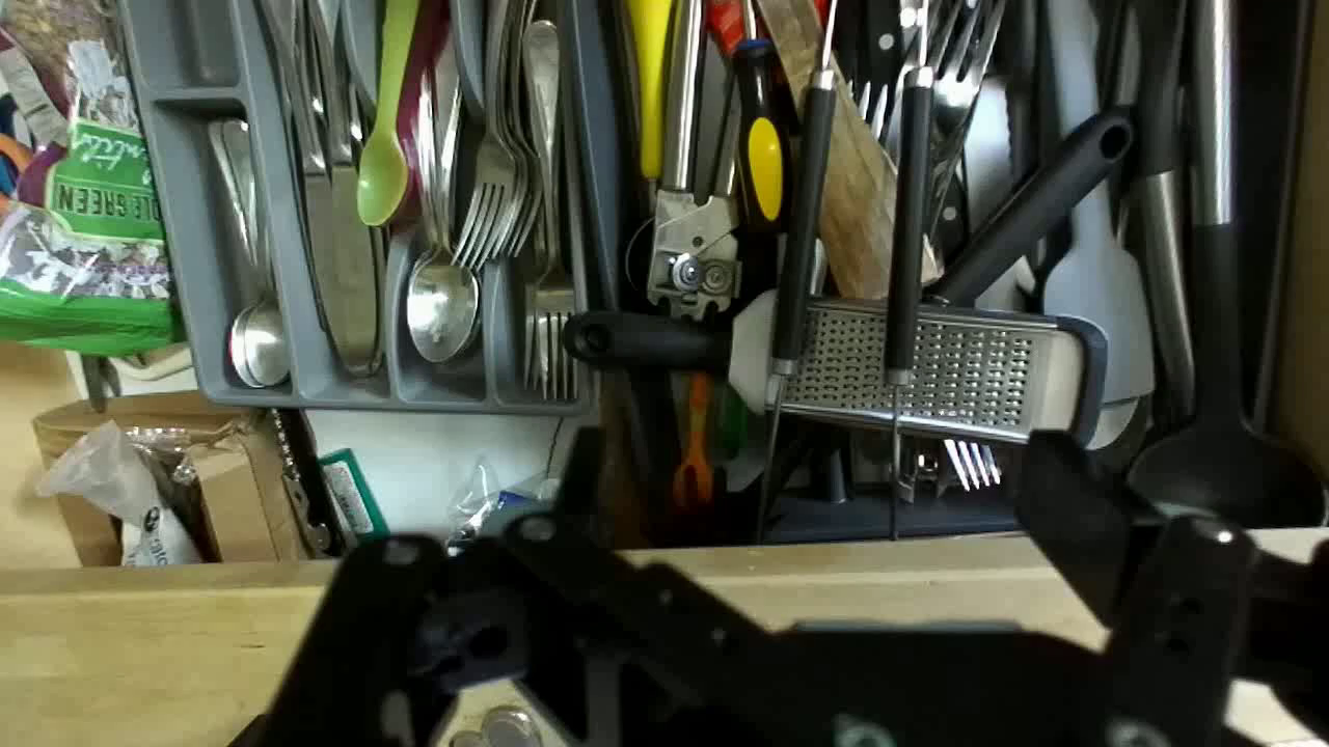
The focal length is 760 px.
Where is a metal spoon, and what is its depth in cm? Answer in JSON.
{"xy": [443, 310], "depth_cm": 45.0}
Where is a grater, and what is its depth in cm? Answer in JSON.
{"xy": [934, 364], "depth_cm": 37.5}
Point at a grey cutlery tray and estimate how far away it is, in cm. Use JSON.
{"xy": [343, 392], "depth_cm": 48.2}
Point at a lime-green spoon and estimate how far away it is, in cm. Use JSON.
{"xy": [384, 171], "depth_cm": 44.2}
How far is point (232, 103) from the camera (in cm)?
44.1
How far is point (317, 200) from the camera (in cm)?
46.1
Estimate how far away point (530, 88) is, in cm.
41.1
